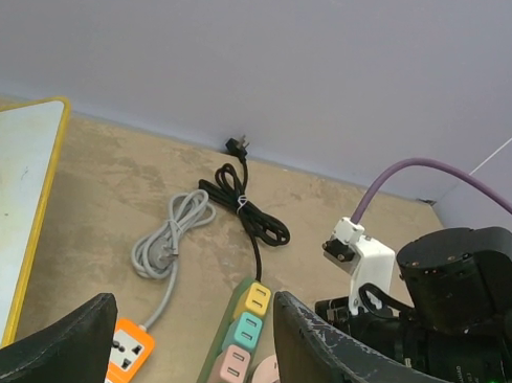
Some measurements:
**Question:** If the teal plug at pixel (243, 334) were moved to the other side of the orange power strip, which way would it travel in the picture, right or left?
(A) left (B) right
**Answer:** (A) left

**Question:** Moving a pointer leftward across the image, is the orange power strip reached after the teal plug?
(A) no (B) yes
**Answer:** (B) yes

